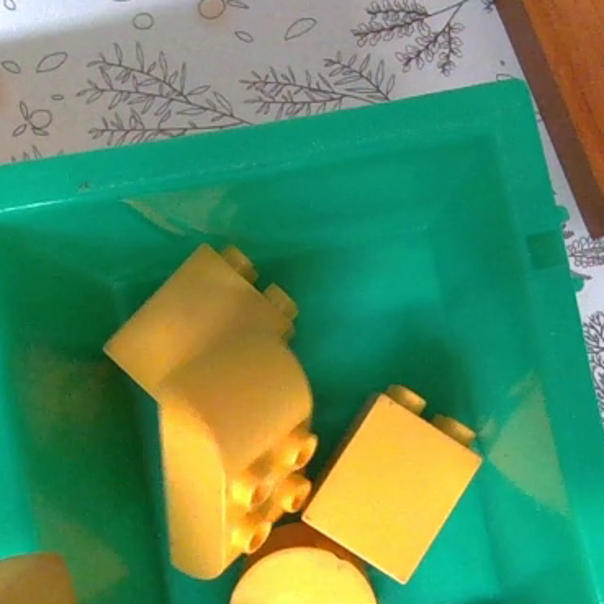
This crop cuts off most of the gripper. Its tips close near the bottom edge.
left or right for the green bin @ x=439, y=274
right
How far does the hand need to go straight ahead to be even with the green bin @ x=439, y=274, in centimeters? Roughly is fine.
11
